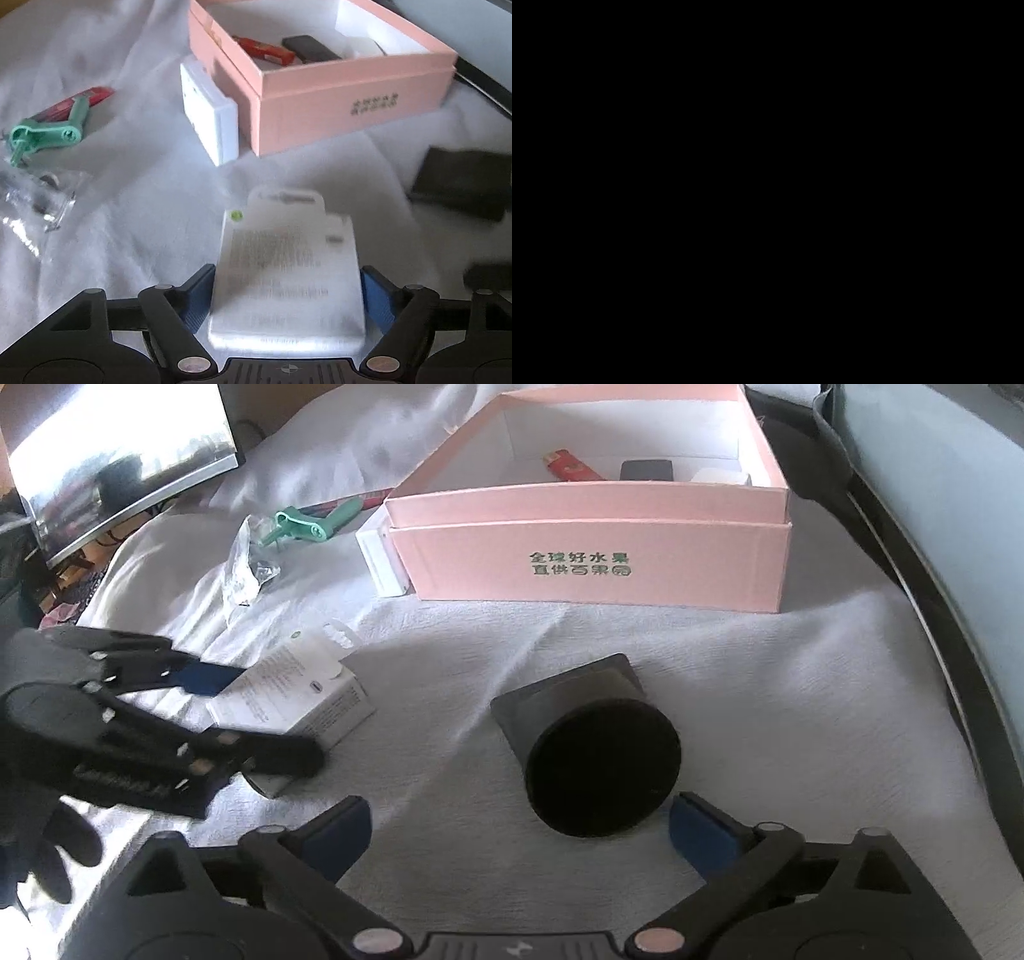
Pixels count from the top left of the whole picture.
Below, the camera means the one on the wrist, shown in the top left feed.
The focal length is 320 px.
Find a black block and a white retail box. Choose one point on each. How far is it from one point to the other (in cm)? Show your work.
Black block: pixel (310, 47), depth: about 33.0 cm
White retail box: pixel (287, 267), depth: about 13.0 cm
Gap in the image plane: about 19.8 cm
Depth gap = 33.0 - 13.0 = 20.0 cm
Total distance = sqrt(gap in the image plane^2 + depth gap^2) = sqrt(19.8^2 + 20.0^2) = 28.1 cm
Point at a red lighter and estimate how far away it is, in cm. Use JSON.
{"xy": [263, 48], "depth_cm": 30.9}
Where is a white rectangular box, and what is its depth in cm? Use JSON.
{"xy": [210, 113], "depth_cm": 18.6}
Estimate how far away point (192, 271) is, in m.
0.160
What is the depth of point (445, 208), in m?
0.198
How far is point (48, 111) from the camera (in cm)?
22.8
